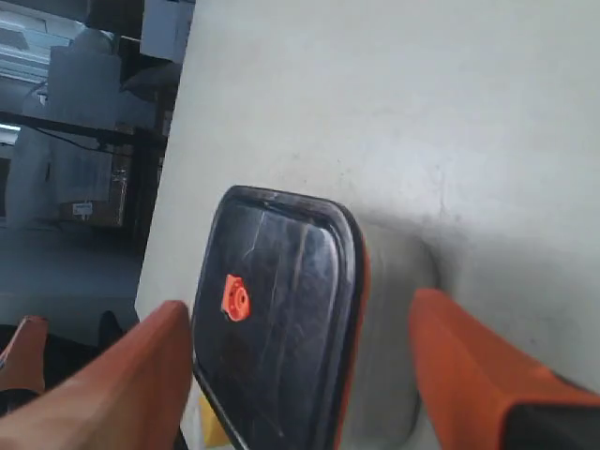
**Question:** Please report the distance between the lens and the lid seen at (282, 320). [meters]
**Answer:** Approximately 0.259 meters.

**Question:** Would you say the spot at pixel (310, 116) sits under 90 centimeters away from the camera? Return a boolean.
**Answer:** true

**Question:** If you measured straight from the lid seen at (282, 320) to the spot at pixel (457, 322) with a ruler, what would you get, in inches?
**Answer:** Just about 6.8 inches.

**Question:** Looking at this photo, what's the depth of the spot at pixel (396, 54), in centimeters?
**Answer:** 33.3 centimeters, roughly.

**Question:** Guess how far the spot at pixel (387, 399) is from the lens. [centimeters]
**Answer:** Looks like 24.4 centimeters.

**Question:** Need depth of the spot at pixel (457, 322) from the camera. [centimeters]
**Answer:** Depth: 9.6 centimeters.

